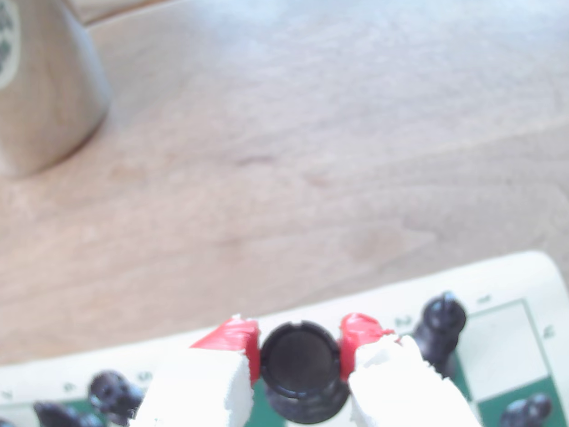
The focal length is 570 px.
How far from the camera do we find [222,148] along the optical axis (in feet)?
0.98

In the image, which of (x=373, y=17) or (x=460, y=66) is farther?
(x=373, y=17)

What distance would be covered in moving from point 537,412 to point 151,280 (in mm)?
179

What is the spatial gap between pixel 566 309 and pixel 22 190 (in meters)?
0.30

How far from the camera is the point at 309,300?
24.1 centimetres

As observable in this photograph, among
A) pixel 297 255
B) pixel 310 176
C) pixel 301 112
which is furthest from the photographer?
pixel 301 112

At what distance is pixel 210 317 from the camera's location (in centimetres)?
24.1

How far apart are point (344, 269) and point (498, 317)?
7.3 cm

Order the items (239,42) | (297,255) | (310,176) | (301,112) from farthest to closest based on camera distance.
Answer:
1. (239,42)
2. (301,112)
3. (310,176)
4. (297,255)

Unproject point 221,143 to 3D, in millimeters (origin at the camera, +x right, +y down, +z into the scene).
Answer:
(-34, -38, 303)

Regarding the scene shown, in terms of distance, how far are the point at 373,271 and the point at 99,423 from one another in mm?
138

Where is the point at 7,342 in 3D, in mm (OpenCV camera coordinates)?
(-137, 64, 241)

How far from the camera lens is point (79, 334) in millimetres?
241

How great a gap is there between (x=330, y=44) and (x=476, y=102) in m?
0.10

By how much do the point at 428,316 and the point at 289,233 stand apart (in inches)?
4.00

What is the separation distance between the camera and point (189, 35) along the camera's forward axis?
368mm

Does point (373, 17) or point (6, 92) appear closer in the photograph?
point (6, 92)

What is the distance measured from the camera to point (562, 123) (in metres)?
0.29

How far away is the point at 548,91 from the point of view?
0.998ft

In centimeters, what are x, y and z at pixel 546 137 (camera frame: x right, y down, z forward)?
(14.7, -4.3, 28.2)

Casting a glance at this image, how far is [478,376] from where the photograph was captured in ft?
0.69

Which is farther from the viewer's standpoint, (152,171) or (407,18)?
(407,18)

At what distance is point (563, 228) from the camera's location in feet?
0.81
